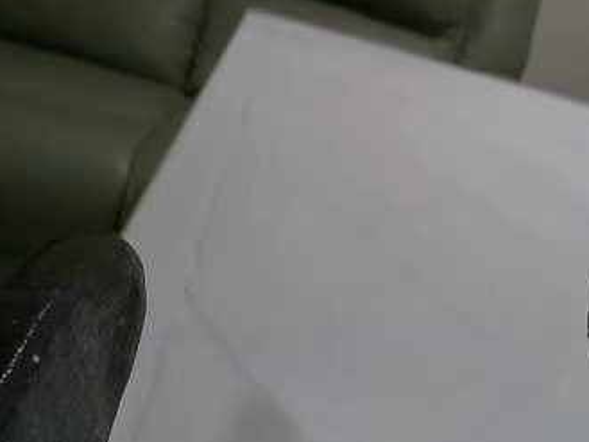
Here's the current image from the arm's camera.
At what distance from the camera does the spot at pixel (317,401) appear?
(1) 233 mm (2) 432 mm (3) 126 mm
1

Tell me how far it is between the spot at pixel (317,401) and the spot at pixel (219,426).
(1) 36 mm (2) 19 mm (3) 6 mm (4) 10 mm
1

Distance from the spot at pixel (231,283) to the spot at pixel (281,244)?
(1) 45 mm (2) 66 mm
1

